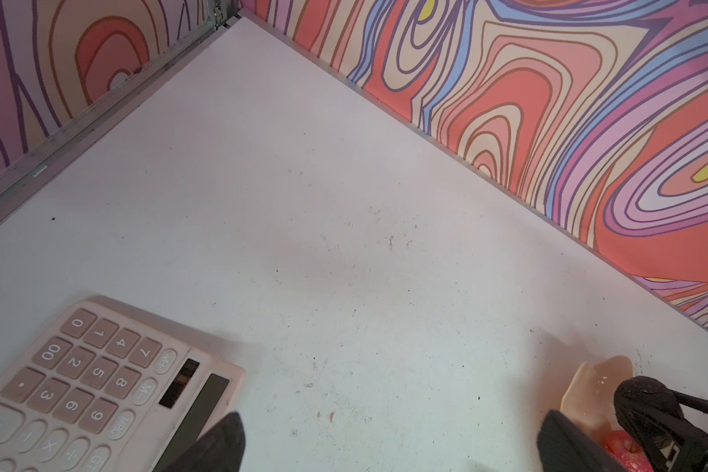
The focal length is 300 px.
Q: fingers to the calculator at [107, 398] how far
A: 237 millimetres in a straight line.
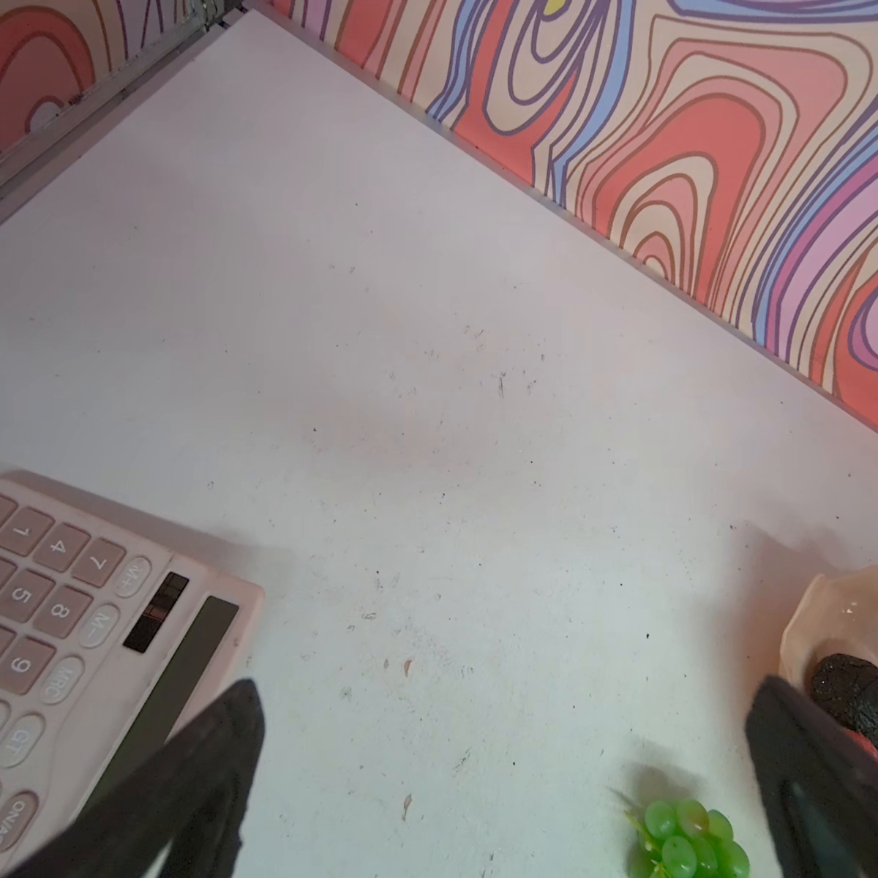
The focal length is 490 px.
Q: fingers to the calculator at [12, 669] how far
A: 236 millimetres in a straight line.
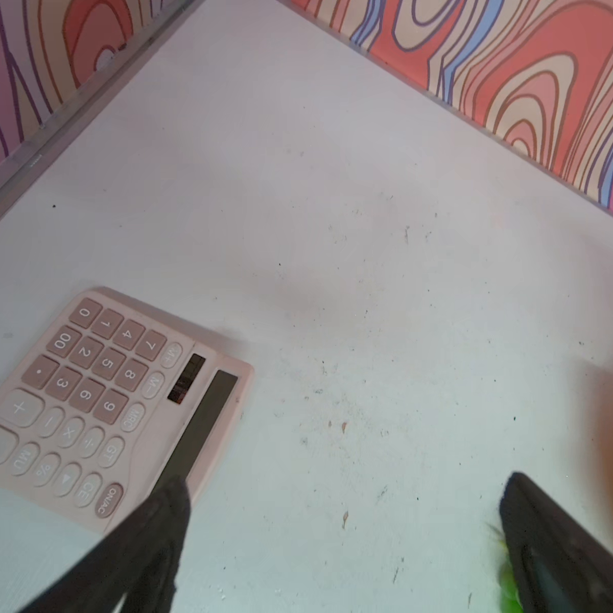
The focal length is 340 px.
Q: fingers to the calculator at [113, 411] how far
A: 203 millimetres in a straight line.
